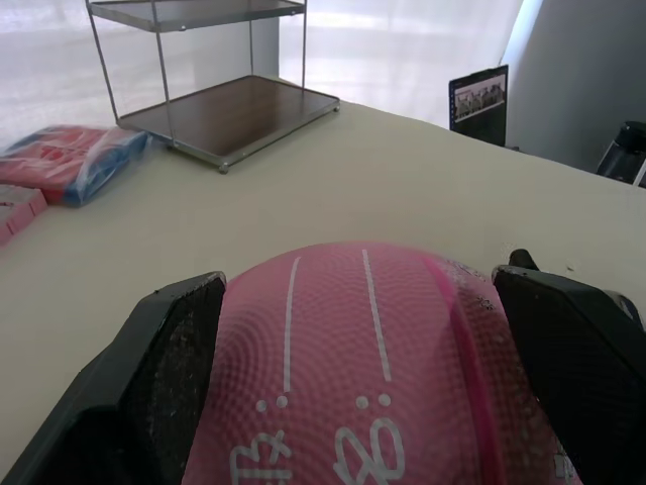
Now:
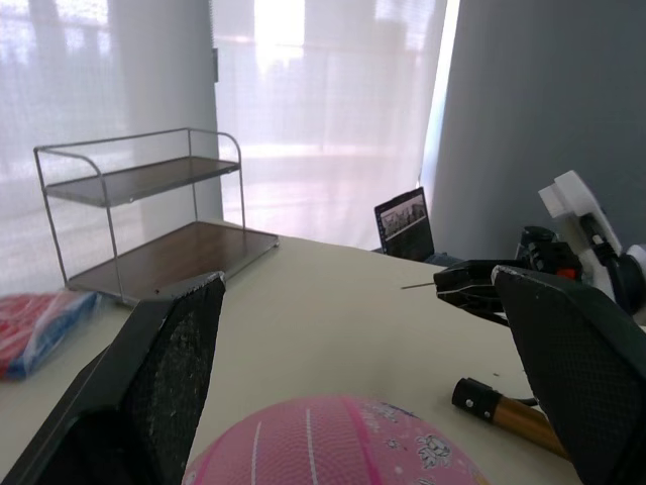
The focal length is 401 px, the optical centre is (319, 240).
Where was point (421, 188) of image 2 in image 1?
[506, 66]
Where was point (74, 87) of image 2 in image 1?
out of view
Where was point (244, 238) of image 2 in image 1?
[302, 98]
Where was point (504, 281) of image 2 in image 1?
on the gripper
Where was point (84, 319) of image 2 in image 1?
[135, 159]
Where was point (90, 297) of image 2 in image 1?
[141, 136]
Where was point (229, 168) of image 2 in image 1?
[293, 8]
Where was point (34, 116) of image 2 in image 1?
out of view
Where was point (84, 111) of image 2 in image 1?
out of view
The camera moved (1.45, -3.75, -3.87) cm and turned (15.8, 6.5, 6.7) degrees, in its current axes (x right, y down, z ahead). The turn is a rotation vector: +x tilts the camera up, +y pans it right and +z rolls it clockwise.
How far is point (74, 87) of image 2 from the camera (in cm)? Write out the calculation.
Match in image 1: out of view, so can't triangulate
Estimated depth ≈ 66.7 cm
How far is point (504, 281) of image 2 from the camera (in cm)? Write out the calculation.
Match in image 1: it moves with the camera, so can't triangulate
Estimated depth ≈ 10.2 cm
